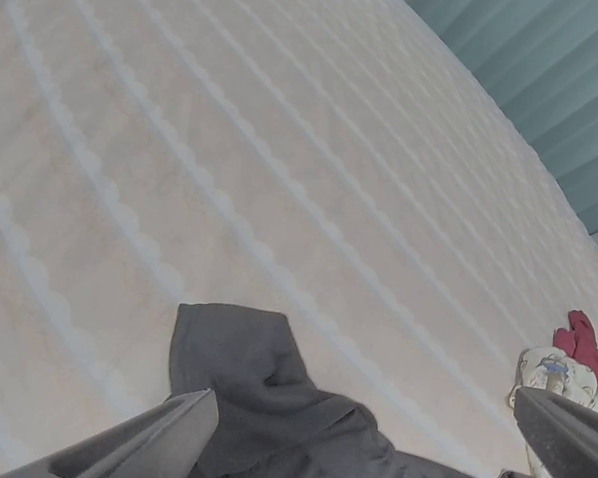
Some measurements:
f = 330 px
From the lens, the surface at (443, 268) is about 39.0 cm away.
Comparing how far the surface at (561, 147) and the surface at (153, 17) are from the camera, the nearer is the surface at (153, 17).
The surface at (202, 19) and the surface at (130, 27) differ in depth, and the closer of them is the surface at (130, 27).
